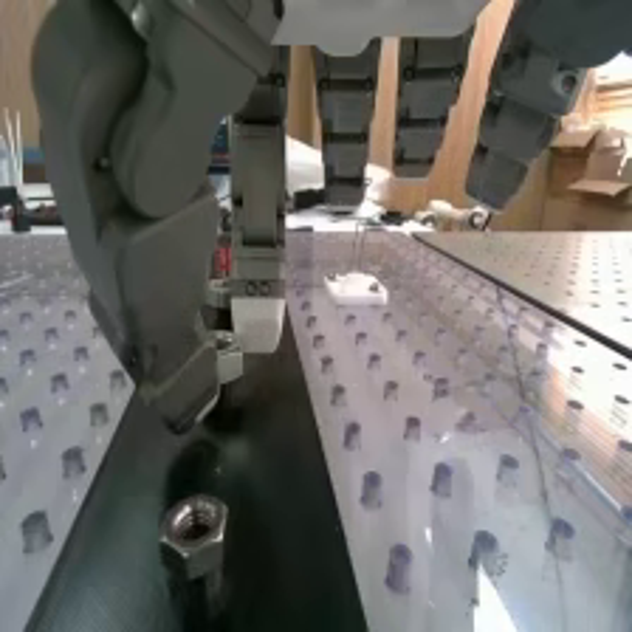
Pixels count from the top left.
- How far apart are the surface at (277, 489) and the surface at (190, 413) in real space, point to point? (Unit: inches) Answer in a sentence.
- The Euclidean distance from the surface at (277, 489) to the surface at (190, 413) measures 1.3in.
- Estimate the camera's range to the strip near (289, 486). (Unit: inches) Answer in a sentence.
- The camera is separated from the strip near (289, 486) by 4.3in.
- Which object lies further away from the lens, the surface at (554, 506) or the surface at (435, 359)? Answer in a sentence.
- Out of the surface at (554, 506) and the surface at (435, 359), the one further from the camera is the surface at (435, 359).
